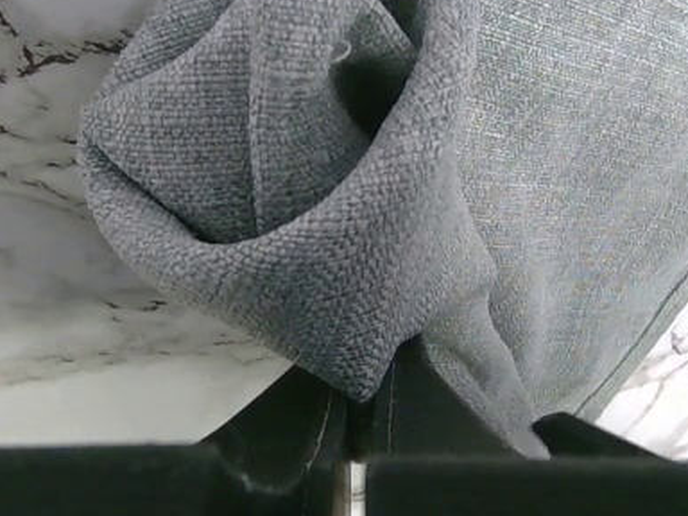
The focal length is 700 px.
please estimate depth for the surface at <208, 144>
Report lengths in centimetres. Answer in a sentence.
From where the picture was taken, the surface at <208, 144> is about 10.2 cm away.
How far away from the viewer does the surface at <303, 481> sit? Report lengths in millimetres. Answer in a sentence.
The surface at <303, 481> appears at a camera distance of 65 mm.
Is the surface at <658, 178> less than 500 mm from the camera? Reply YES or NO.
YES
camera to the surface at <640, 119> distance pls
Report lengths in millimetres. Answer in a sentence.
The z-distance from the camera to the surface at <640, 119> is 173 mm.
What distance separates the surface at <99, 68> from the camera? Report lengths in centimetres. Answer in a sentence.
Along the camera's viewing axis, the surface at <99, 68> is 11.0 cm out.
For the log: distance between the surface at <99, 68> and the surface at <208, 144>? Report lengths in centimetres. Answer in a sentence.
The distance separating the surface at <99, 68> and the surface at <208, 144> is roughly 2.4 cm.
